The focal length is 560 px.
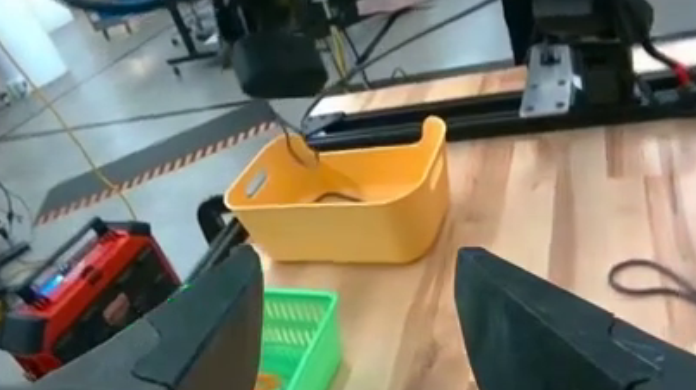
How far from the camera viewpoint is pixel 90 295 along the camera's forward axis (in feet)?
5.183

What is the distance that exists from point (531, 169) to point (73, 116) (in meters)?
4.784

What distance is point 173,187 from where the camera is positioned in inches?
111.38

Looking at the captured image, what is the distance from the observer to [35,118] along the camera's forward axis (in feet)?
16.099

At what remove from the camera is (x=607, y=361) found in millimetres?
66

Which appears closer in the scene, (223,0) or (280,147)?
(223,0)

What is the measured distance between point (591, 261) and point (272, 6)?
30.6 centimetres

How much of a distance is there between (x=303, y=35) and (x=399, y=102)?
39.6cm

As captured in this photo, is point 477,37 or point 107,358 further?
point 477,37

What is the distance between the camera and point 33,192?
339.5 centimetres

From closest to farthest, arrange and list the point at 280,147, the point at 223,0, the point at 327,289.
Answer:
the point at 223,0 < the point at 327,289 < the point at 280,147

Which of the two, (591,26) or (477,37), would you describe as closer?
(591,26)

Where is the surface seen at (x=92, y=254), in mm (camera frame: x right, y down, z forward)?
(-785, 183, 1670)

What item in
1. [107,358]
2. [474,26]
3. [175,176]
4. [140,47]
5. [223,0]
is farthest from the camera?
[140,47]

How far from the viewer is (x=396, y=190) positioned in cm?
59.3

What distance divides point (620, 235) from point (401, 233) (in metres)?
0.171

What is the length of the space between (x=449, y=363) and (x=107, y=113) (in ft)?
14.584

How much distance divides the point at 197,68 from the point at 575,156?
445.6 cm

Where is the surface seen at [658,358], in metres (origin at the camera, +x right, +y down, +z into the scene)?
(0.035, 0.019, 0.067)

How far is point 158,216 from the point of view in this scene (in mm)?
2610

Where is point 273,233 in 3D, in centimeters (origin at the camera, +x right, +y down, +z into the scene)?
(-7.1, 3.6, 52.5)

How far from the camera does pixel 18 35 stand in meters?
5.336

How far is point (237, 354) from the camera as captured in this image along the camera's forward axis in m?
0.083
